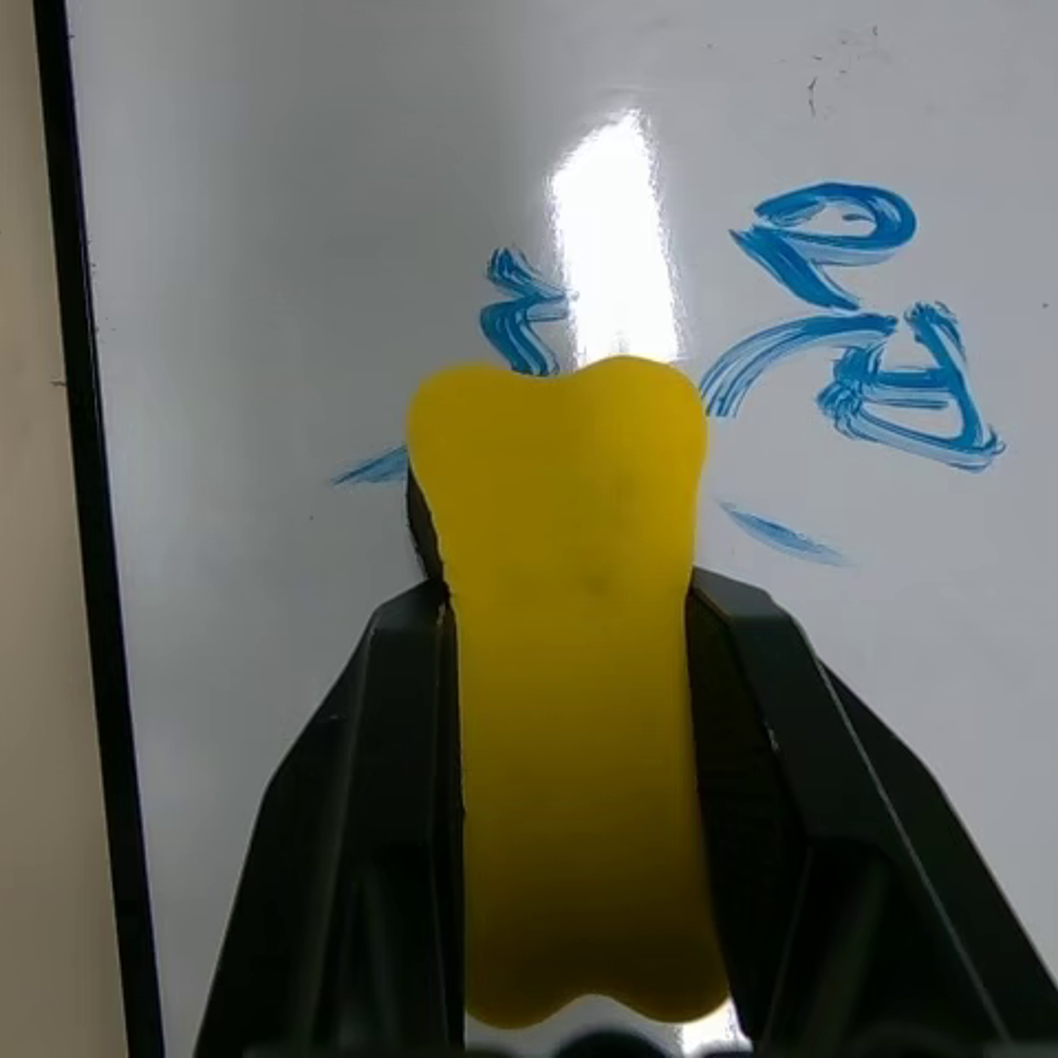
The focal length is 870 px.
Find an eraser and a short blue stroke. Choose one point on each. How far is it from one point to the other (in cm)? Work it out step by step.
Eraser: pixel (567, 664), depth ≈ 8.5 cm
Short blue stroke: pixel (781, 532), depth ≈ 11.4 cm
Offset across the image ≈ 3.3 cm
Depth offset = 11.4 - 8.5 = 2.9 cm
Distance = √(offset across the image² + depth offset²) = √(3.3² + 2.9²) = 4.4 cm
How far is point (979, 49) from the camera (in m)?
0.115
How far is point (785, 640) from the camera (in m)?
0.079
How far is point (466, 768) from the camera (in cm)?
8.3
